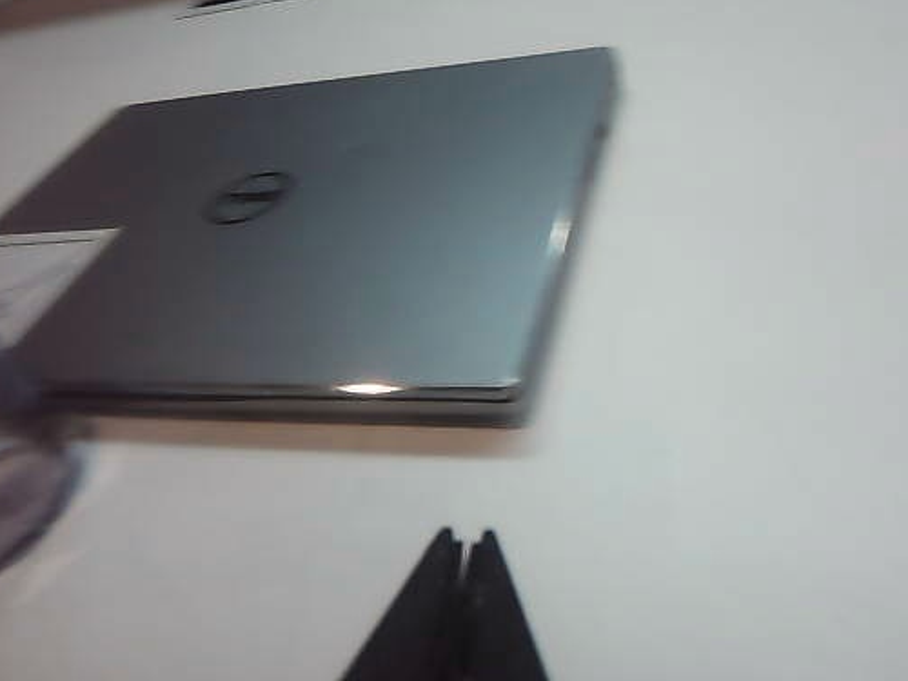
Counting pixel columns from the left edge, does the Dell logo come after the middle column? Format: JSON
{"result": "no"}

Which answer, right or left, is the true side of the gripper where the laptop sits in the camera view? Format: JSON
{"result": "left"}

Seen from the camera, would moving leftward make the gripper's sideways miss of the Dell logo worse? Format: JSON
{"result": "no"}

